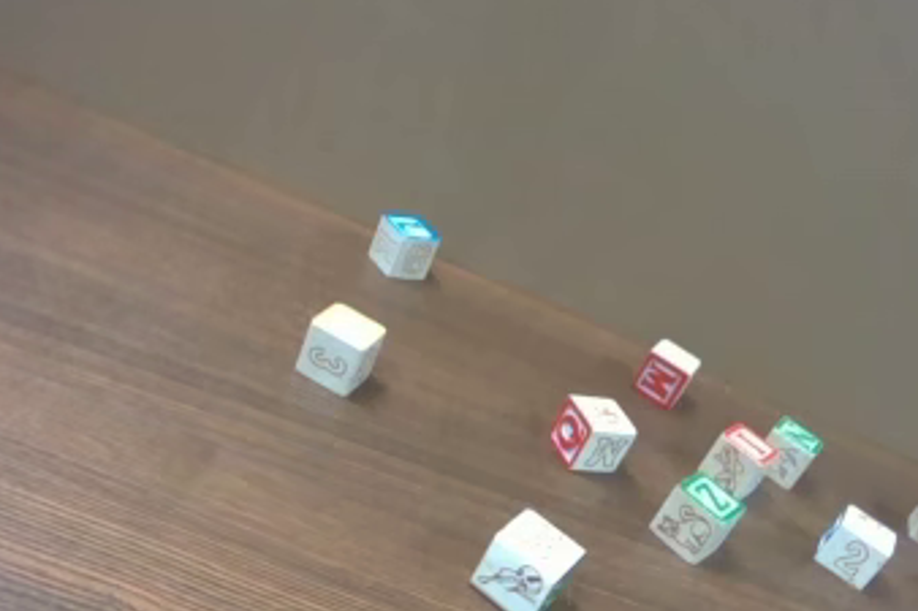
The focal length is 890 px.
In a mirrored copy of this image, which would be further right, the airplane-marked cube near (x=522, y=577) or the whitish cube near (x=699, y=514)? the airplane-marked cube
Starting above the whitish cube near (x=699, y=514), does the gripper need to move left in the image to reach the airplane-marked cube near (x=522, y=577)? yes
